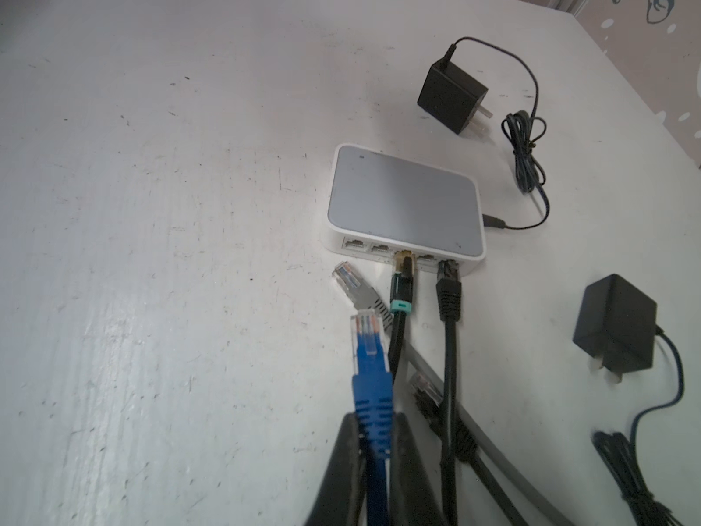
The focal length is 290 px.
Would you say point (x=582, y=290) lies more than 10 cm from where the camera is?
Yes.
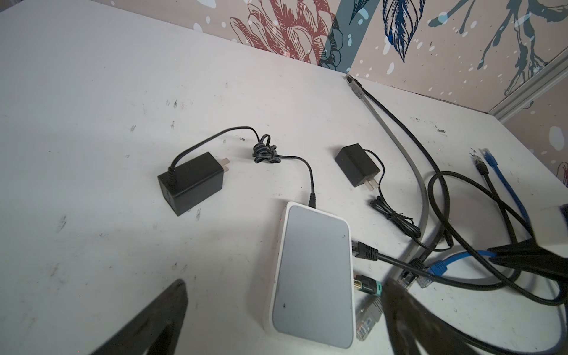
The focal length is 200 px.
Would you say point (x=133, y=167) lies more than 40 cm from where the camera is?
No.
